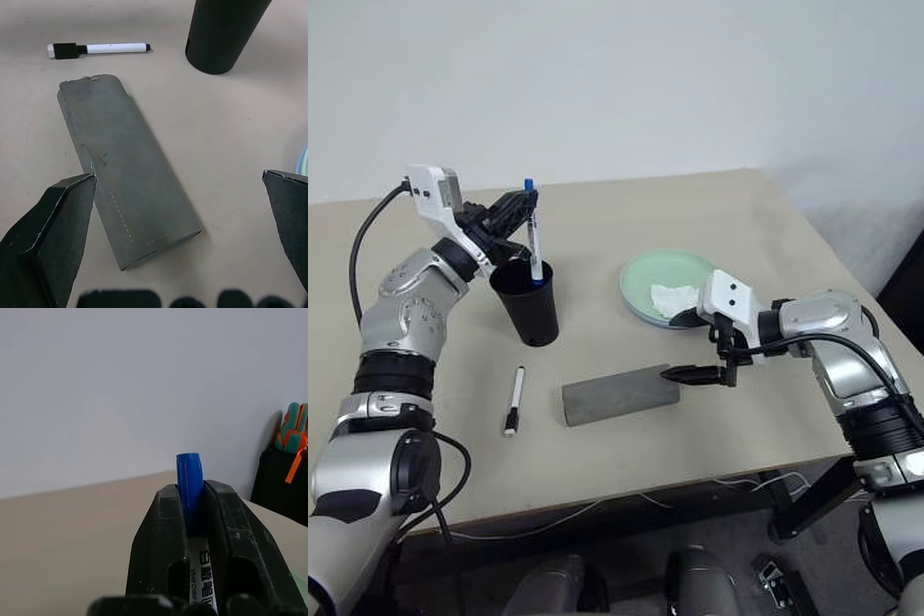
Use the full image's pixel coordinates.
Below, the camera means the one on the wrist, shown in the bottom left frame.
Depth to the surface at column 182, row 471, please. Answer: roughly 96 mm
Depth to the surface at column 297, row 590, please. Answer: roughly 55 mm
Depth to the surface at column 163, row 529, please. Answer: roughly 67 mm
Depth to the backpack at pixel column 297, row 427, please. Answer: roughly 1144 mm
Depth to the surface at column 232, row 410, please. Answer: roughly 923 mm
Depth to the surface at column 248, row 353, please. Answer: roughly 870 mm
